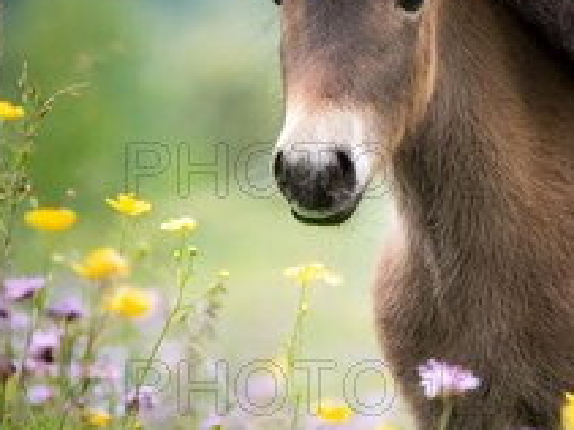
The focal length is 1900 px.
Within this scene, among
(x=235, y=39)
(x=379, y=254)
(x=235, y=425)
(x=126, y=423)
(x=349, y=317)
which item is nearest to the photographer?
(x=126, y=423)

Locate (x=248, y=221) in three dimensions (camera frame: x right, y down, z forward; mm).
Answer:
(-667, 118, 33539)

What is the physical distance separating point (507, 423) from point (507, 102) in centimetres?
89

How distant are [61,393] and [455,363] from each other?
1094 mm

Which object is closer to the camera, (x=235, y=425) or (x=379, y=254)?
(x=379, y=254)

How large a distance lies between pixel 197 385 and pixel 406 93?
202 cm

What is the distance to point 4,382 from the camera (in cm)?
418

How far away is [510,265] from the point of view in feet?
16.2

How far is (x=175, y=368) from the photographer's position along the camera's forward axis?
20.0 ft

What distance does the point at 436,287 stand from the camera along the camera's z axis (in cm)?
502

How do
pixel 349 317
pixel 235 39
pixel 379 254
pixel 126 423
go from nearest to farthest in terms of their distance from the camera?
pixel 126 423
pixel 379 254
pixel 349 317
pixel 235 39

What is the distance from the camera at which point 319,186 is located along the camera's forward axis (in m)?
4.30

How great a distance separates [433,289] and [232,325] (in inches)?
411

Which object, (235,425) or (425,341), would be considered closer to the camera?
(425,341)

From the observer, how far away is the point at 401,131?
476cm

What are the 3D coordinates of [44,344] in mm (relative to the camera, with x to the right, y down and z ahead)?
(-585, 312, 4647)

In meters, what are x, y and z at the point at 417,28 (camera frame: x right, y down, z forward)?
(0.33, -0.47, 4.75)

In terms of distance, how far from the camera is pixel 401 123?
473cm

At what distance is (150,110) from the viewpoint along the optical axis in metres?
32.1

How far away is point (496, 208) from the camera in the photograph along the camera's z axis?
4986mm

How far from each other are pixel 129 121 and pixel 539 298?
81.2 ft

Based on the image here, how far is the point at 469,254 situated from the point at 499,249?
8 centimetres
